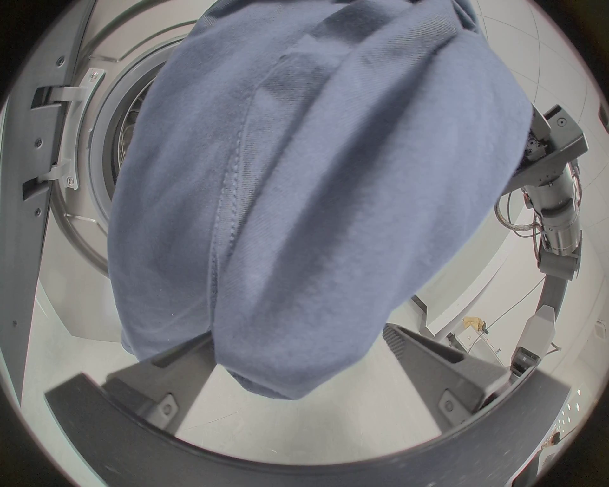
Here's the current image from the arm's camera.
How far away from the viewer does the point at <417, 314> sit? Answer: 175.7 centimeters.
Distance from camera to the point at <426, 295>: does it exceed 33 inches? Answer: Yes.
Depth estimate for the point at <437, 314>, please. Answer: 131.6 centimeters.
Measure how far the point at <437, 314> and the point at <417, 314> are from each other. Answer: 48.4 centimeters.
